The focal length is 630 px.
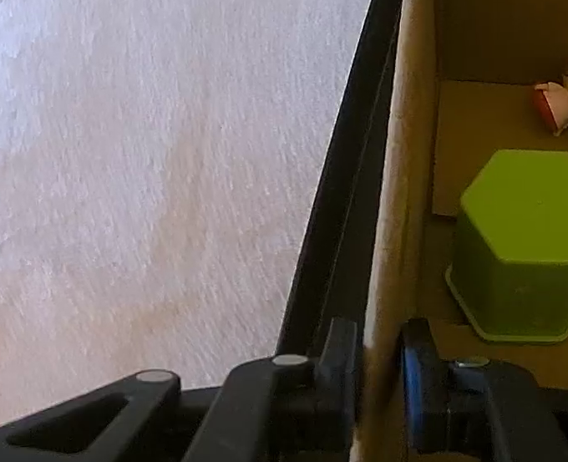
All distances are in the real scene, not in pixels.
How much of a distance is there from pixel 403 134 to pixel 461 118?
9.4 centimetres

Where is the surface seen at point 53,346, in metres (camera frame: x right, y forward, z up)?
(-0.095, 0.239, -0.047)

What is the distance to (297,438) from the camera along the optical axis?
9.5cm

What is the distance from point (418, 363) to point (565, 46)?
15.3 cm

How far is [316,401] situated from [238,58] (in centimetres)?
21.6

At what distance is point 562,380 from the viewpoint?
0.577 ft

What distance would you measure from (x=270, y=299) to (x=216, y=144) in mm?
75

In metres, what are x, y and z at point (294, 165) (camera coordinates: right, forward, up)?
(0.004, 0.249, 0.026)

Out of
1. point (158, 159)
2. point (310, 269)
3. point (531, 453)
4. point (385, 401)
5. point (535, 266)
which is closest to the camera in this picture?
point (531, 453)

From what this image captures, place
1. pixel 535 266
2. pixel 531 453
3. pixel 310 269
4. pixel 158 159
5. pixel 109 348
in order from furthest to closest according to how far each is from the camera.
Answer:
pixel 158 159
pixel 109 348
pixel 310 269
pixel 535 266
pixel 531 453

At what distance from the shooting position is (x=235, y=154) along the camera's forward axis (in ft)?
0.845

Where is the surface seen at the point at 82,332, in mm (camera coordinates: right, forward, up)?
(-82, 239, -41)

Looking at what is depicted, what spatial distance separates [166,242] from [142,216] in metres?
0.018

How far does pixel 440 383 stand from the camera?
96 mm

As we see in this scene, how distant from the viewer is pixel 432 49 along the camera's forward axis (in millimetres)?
195

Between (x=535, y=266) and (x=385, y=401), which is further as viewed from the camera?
(x=535, y=266)

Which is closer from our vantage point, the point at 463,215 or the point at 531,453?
the point at 531,453

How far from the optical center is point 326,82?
0.865ft

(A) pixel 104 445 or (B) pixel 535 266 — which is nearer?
(A) pixel 104 445

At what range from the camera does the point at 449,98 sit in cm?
23.0

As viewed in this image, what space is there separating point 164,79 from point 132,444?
0.771 feet

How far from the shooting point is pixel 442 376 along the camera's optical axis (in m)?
0.099

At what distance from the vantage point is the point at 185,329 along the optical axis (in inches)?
9.02
